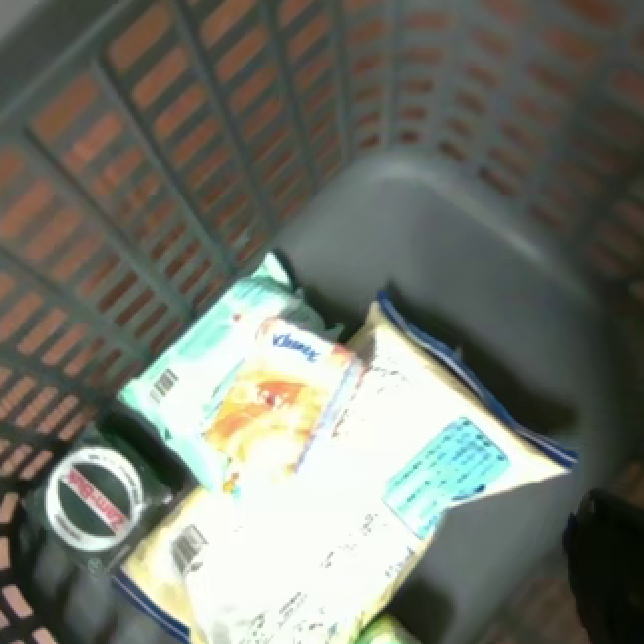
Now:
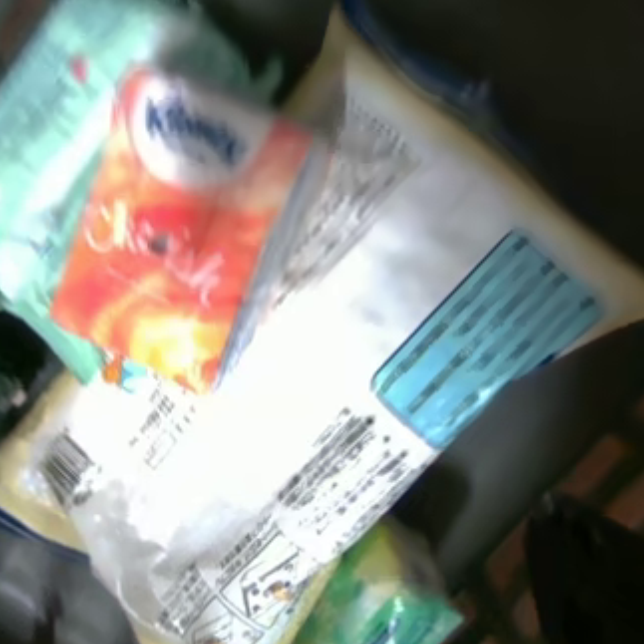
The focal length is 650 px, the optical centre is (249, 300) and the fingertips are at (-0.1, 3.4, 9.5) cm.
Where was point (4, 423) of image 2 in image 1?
[155, 517]
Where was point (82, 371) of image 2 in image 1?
[210, 484]
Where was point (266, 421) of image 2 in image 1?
[317, 514]
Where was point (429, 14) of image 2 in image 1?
[426, 310]
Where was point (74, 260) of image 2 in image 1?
[223, 408]
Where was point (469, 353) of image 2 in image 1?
[433, 478]
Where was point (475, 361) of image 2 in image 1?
[436, 483]
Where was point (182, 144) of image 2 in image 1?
[288, 353]
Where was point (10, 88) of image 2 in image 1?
[199, 326]
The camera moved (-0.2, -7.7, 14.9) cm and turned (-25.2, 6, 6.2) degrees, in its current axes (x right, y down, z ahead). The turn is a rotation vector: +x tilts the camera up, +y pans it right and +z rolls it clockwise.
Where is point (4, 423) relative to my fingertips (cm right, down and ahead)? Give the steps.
In image 1: (155, 517)
Lens distortion: small
Corrected for the turn = (155, 517) rotated by (25.2, -6, -6.2) degrees = (98, 237)
Parallax in y = 237 − 423 = -186 px
Pixels from centre = 237 − 300 = -63 px
Depth = (focal length × move down − pixels from centre × move ahead) ÷ parallax = (650 × (-7.7) − (-63) × 14.9) ÷ (-186) = (-5005 − (-938.7)) ÷ (-186) = -4066.3 ÷ (-186) = 21.9 cm
Right of the camera = (x − centre x) × depth ÷ focal length = (4 − 249) × 21.9 ÷ 650 = -8.3 cm
Down from the camera = (y − centre y) × depth ÷ focal length = (423 − 300) × 21.9 ÷ 650 = 4.1 cm
From the fingertips = (right, down, depth) − fingertips = (-8.3, 4.1, 21.9) − (-0.1, 3.4, 9.5) = (-8.2, 0.7, 12.4) cm
Is that point where the fingertips would close? no
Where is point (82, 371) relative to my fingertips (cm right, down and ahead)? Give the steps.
In image 1: (210, 484)
Lens distortion: small
Corrected for the turn = (210, 484) rotated by (25.2, -6, -6.2) degrees = (146, 200)
Parallax in y = 200 − 371 = -171 px
Pixels from centre = 200 − 300 = -100 px
Depth = (focal length × move down − pixels from centre × move ahead) ÷ parallax = (650 × (-7.7) − (-100) × 14.9) ÷ (-171) = (-5005 − (-1490)) ÷ (-171) = -3515 ÷ (-171) = 20.6 cm
Right of the camera = (x − centre x) × depth ÷ focal length = (82 − 249) × 20.6 ÷ 650 = -5.3 cm
Down from the camera = (y − centre y) × depth ÷ focal length = (371 − 300) × 20.6 ÷ 650 = 2.3 cm
From the fingertips = (right, down, depth) − fingertips = (-5.3, 2.3, 20.6) − (-0.1, 3.4, 9.5) = (-5.2, -1.1, 11.1) cm
Is that point where the fingertips would close? no
